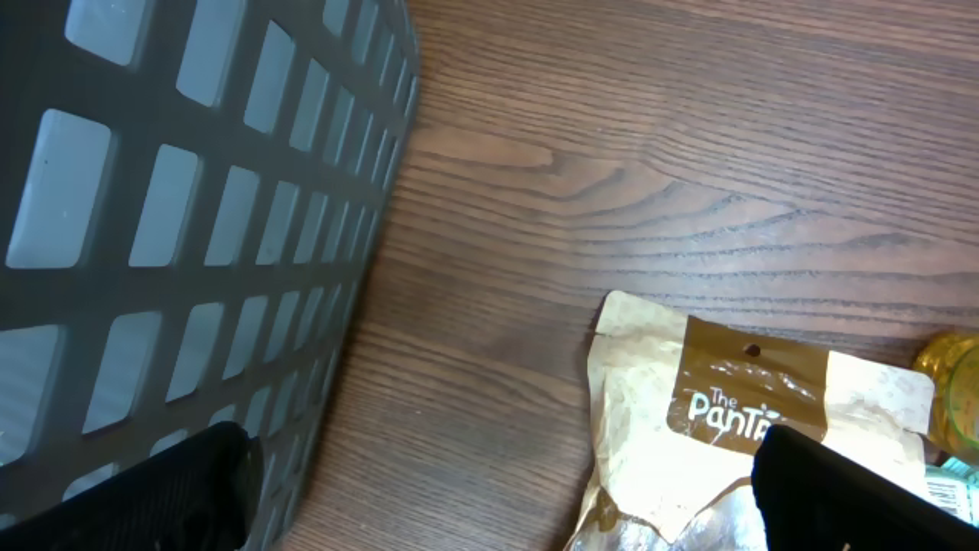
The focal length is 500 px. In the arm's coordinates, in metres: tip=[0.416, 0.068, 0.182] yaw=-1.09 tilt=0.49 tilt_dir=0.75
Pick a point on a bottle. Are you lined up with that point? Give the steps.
Bottle: pixel (946, 360)
Spot straight below the gripper: (535, 342)
Offset right in the image ~ 0.193 m
Offset up in the image ~ -0.002 m
Image right, in the arm's axes = (cos(yaw), sin(yaw)) = (cos(-1.09), sin(-1.09)) = (0.462, -0.887)
Image up, in the arm's axes = (-sin(yaw), cos(yaw)) = (0.887, 0.462)
Move = offset right * image right + offset up * image up = 0.193 * (0.462, -0.887) + (-0.002) * (0.887, 0.462) = (0.087, -0.172) m
Goal = tip + move = (0.416, 0.068) + (0.087, -0.172) = (0.503, -0.104) m
Length of the move = sqrt(0.087**2 + (-0.172)**2) = 0.193 m
Lined up (within 0.02 m)? 0.193 >= 0.02, so no
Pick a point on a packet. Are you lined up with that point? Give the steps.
Packet: pixel (695, 383)
Spot straight below the gripper: (535, 342)
Offset right in the image ~ 0.079 m
Offset up in the image ~ -0.015 m
Image right, in the arm's axes = (cos(yaw), sin(yaw)) = (cos(-1.09), sin(-1.09)) = (0.462, -0.887)
Image up, in the arm's axes = (-sin(yaw), cos(yaw)) = (0.887, 0.462)
Move = offset right * image right + offset up * image up = 0.079 * (0.462, -0.887) + (-0.015) * (0.887, 0.462) = (0.023, -0.077) m
Goal = tip + move = (0.416, 0.068) + (0.023, -0.077) = (0.439, -0.009) m
Length of the move = sqrt(0.023**2 + (-0.077)**2) = 0.080 m
Lined up (within 0.02 m)? 0.080 >= 0.02, so no
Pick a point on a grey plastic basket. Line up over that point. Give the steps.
Grey plastic basket: pixel (205, 115)
Spot straight below the gripper: (535, 342)
Offset right in the image ~ -0.077 m
Offset up in the image ~ 0.075 m
Image right, in the arm's axes = (cos(yaw), sin(yaw)) = (cos(-1.09), sin(-1.09)) = (0.462, -0.887)
Image up, in the arm's axes = (-sin(yaw), cos(yaw)) = (0.887, 0.462)
Move = offset right * image right + offset up * image up = -0.077 * (0.462, -0.887) + 0.075 * (0.887, 0.462) = (0.031, 0.103) m
Goal = tip + move = (0.416, 0.068) + (0.031, 0.103) = (0.447, 0.171) m
Length of the move = sqrt(0.031**2 + 0.103**2) = 0.108 m
Lined up to begin with (within 0.02 m)? 0.108 >= 0.02, so no
